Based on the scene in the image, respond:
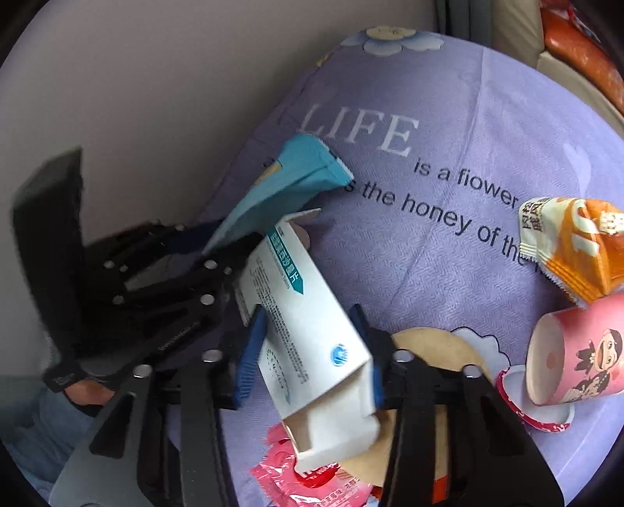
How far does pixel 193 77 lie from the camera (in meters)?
0.176

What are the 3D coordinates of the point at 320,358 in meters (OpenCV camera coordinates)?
(0.005, 0.046, 0.096)

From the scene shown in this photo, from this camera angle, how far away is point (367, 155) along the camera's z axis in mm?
167

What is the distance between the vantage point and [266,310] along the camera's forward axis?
0.123 metres

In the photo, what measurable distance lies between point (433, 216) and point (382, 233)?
0.118 feet

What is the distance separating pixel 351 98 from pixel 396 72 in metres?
0.057

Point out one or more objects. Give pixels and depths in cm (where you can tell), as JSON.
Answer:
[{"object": "pink-red packet", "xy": [307, 483]}, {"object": "small lid", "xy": [537, 418]}, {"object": "white medicine box", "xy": [307, 339], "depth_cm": 10.3}, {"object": "orange snack bag", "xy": [578, 249]}, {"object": "purple cloth", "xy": [468, 117], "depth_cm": 13.7}, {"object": "pink paper cup", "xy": [578, 359]}]

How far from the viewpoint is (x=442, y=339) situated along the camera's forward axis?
4.35 inches

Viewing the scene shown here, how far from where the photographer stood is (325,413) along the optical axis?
0.090 metres

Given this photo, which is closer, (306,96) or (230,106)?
(306,96)

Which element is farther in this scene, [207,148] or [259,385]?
[207,148]

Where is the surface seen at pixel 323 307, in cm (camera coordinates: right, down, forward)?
(0.7, 2.5, 10.4)

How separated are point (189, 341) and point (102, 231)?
0.192 meters

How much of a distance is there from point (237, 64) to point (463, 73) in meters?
0.240

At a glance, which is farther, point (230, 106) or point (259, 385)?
point (230, 106)

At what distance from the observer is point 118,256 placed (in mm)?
126

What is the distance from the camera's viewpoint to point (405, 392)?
0.203 feet

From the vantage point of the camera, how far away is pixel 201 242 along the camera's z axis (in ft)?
0.549
